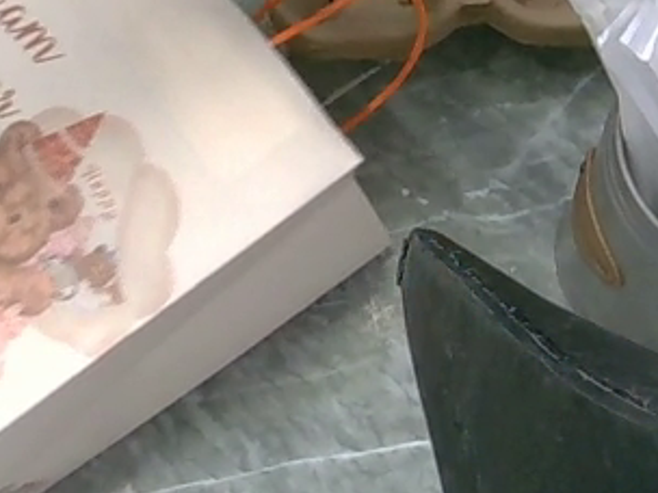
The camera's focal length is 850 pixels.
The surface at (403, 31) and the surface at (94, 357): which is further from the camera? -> surface at (403, 31)
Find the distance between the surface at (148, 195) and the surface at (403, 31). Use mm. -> 161
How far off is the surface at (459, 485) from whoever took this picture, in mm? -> 125
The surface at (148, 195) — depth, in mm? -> 354
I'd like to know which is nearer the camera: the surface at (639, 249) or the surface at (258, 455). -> surface at (639, 249)
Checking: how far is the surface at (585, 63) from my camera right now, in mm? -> 473
